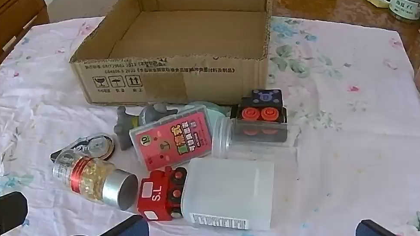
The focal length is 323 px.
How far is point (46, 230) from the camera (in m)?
0.30
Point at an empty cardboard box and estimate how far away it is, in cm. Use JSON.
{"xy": [177, 39], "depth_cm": 49.1}
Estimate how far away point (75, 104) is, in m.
0.41
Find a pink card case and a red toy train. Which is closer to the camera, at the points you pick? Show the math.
Pink card case: pixel (173, 140), depth ≈ 34.4 cm
Red toy train: pixel (160, 192), depth ≈ 30.5 cm
Compare the depths: 30.5 < 34.4
Closer: red toy train
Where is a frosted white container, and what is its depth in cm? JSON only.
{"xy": [231, 192], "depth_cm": 29.8}
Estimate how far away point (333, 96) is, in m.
0.43
